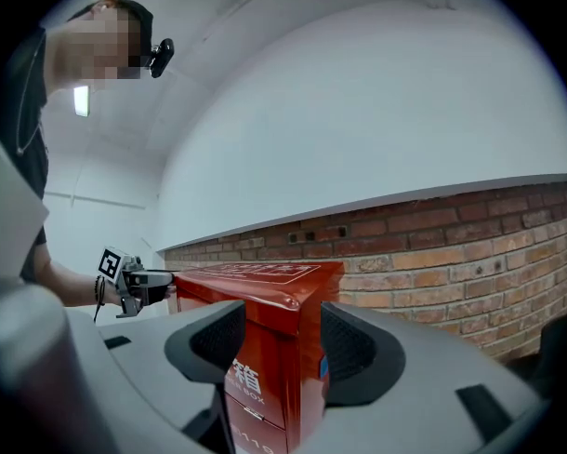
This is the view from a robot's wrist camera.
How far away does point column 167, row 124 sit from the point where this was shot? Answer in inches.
54.9 in from the camera.
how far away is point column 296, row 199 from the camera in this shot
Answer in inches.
Close to 16.6 in.
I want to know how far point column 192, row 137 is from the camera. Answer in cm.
120.0 cm or so.
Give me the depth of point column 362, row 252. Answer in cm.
41.7 cm.
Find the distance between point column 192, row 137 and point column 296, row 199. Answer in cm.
153.4 cm or so.
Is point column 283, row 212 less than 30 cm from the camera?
No
